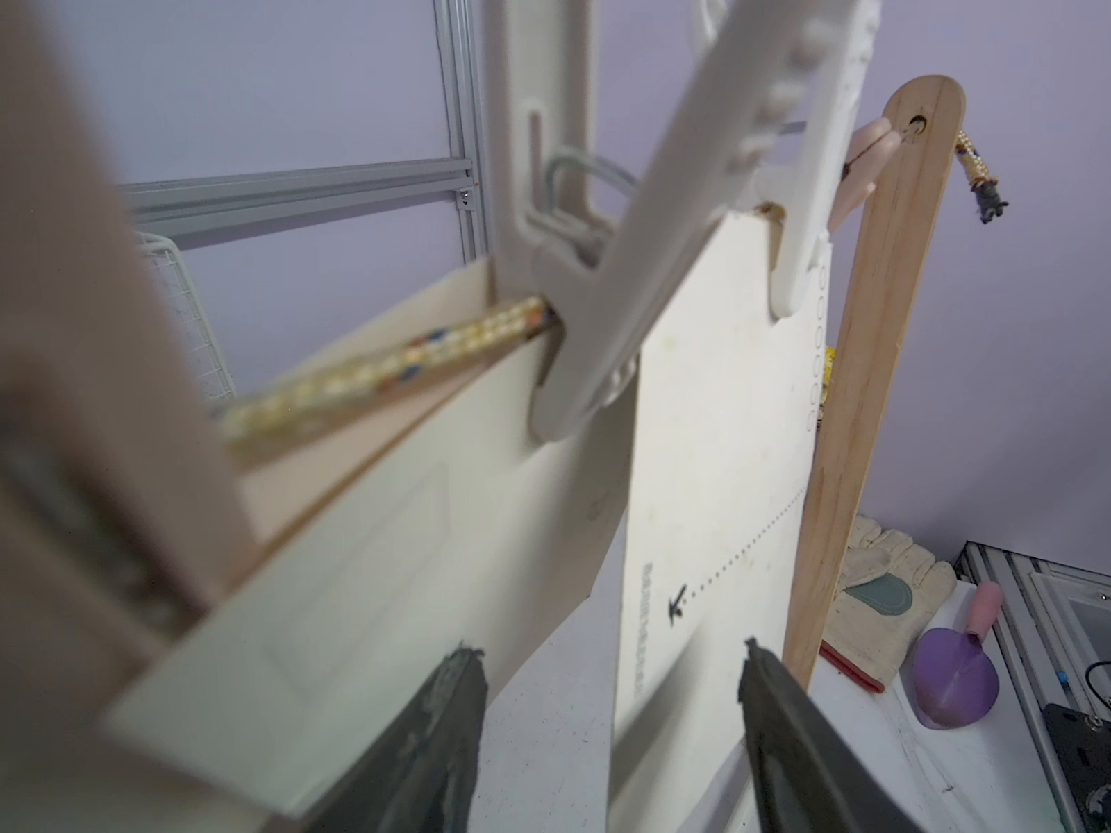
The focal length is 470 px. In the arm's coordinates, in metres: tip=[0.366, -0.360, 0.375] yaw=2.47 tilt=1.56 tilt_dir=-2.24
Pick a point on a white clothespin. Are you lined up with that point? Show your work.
White clothespin: at (540, 111)
Spot straight below the gripper: (620, 674)
Offset right in the image ≈ -0.013 m
Offset up in the image ≈ 0.015 m
Image right, in the arm's axes = (cos(yaw), sin(yaw)) = (cos(2.47), sin(2.47)) = (-0.783, 0.622)
Image up, in the arm's axes = (-sin(yaw), cos(yaw)) = (-0.622, -0.783)
Move = offset right · image right + offset up · image up = -0.013 · (-0.783, 0.622) + 0.015 · (-0.622, -0.783) = (0.001, -0.020) m
Target = tip + move = (0.366, -0.360) + (0.001, -0.020) = (0.367, -0.380) m
Distance to move = √(0.001² + (-0.020)²) = 0.02002 m
Lined up (within 0.02 m)? 0.02002 ≥ 0.02, so no
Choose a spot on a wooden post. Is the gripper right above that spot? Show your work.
Wooden post: at (924, 111)
Spot straight below the gripper: (620, 674)
Offset right in the image ≈ 0.114 m
Offset up in the image ≈ 0.146 m
Image right, in the arm's axes = (cos(yaw), sin(yaw)) = (cos(2.47), sin(2.47)) = (-0.783, 0.622)
Image up, in the arm's axes = (-sin(yaw), cos(yaw)) = (-0.622, -0.783)
Move = offset right · image right + offset up · image up = 0.114 · (-0.783, 0.622) + 0.146 · (-0.622, -0.783) = (-0.180, -0.043) m
Target = tip + move = (0.366, -0.360) + (-0.180, -0.043) = (0.186, -0.403) m
Distance to move = √((-0.180)² + (-0.043)²) = 0.185 m
Lined up (within 0.02 m)? 0.185 ≥ 0.02, so no
